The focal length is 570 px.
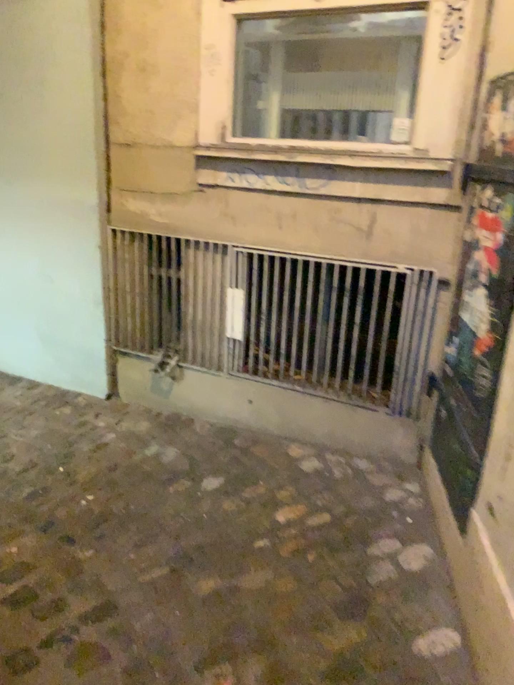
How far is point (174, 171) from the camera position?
8.10 feet

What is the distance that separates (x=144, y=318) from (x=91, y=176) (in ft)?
2.33

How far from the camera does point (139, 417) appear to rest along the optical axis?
278cm

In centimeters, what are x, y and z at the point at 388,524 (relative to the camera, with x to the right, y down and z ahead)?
(45, 65, 195)

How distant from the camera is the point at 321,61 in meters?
2.24

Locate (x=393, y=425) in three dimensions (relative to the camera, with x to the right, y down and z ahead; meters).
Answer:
(0.55, 0.36, 2.28)

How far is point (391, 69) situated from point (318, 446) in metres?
1.51

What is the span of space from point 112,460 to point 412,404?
126cm

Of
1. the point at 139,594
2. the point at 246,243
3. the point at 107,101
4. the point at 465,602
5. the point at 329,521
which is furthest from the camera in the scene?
the point at 107,101

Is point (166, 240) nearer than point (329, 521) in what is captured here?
No

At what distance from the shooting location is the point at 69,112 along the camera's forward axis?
2.61 metres

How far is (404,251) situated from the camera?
2.09 meters

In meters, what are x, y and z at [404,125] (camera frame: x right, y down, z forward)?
(0.52, -0.74, 2.01)

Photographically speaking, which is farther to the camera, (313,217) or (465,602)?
(313,217)

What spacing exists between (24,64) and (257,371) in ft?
6.00

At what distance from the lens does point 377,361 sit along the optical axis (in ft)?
7.62

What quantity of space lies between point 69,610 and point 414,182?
175cm

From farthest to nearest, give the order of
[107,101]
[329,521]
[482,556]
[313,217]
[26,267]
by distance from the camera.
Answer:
[26,267]
[107,101]
[313,217]
[329,521]
[482,556]

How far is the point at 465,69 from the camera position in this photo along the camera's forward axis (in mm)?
1828

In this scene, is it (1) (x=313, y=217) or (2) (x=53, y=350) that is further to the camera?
(2) (x=53, y=350)

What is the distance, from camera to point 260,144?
2260mm

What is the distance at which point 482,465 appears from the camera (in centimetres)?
142

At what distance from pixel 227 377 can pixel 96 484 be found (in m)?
0.74
